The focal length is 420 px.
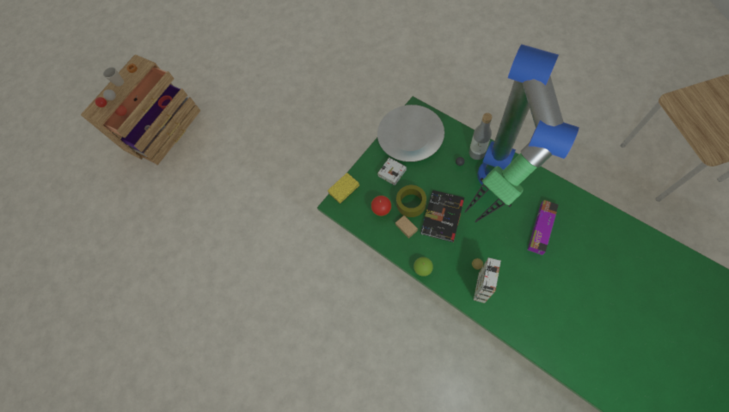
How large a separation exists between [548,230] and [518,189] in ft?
1.51

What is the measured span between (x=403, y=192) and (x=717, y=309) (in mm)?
1031

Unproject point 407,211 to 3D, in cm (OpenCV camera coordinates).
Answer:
(15.1, 1.9, 145.8)

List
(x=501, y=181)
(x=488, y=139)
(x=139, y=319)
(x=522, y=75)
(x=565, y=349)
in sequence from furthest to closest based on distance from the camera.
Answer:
(x=139, y=319) > (x=488, y=139) > (x=565, y=349) > (x=501, y=181) > (x=522, y=75)

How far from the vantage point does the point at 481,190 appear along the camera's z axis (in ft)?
3.50

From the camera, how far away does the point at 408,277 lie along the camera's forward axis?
2.37 meters

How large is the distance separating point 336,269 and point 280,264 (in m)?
0.34

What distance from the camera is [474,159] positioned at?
1.56 meters

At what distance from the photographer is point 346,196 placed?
1536 mm

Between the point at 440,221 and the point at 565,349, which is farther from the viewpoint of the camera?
the point at 440,221

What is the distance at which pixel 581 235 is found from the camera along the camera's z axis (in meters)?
1.41

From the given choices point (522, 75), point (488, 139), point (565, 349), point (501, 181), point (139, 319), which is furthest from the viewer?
point (139, 319)

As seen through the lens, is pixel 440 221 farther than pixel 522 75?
Yes

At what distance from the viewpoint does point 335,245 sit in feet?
8.15

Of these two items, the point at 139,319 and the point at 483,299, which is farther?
the point at 139,319

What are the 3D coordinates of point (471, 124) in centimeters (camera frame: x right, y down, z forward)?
(69.6, -53.4, 272.5)

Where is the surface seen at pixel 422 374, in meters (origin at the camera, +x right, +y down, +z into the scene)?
(0.299, 0.872, 2.161)

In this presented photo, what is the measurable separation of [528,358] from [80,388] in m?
2.37

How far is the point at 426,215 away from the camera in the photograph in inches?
58.36

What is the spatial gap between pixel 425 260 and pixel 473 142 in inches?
18.19

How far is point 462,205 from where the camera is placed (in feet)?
4.87

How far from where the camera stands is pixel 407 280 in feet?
7.75

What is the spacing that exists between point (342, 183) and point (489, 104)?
163.3 cm
